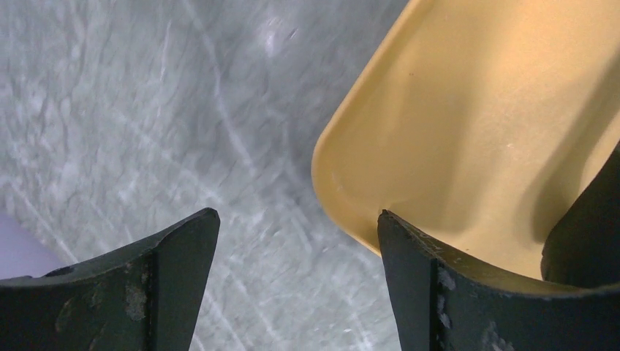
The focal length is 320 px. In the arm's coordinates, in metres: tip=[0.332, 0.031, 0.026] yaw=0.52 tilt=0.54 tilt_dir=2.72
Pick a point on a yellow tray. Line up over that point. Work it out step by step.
Yellow tray: pixel (470, 137)
Spot straight below the gripper: (308, 197)
Offset right in the image ≈ 0.067 m
Offset up in the image ≈ 0.043 m
Image right, in the arm's axes = (cos(yaw), sin(yaw)) = (cos(0.52), sin(0.52)) = (0.868, 0.497)
Image up, in the arm's axes = (-sin(yaw), cos(yaw)) = (-0.497, 0.868)
Move = offset right × image right + offset up × image up = 0.067 × (0.868, 0.497) + 0.043 × (-0.497, 0.868) = (0.037, 0.071) m
Target = tip + move = (0.332, 0.031) + (0.037, 0.071) = (0.369, 0.102) m
Length of the move = √(0.037² + 0.071²) = 0.080 m
Lined up before moving (within 0.02 m)? 0.080 ≥ 0.02, so no
